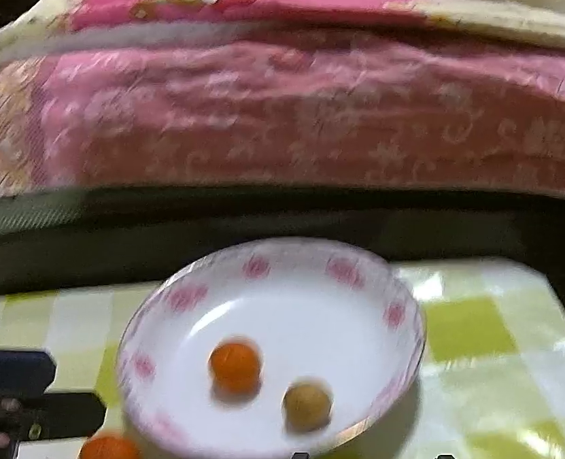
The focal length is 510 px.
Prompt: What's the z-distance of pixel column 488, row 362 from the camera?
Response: 28 cm

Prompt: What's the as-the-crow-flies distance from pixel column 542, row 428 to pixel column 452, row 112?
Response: 22 cm

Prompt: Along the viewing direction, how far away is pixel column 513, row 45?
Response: 34 cm

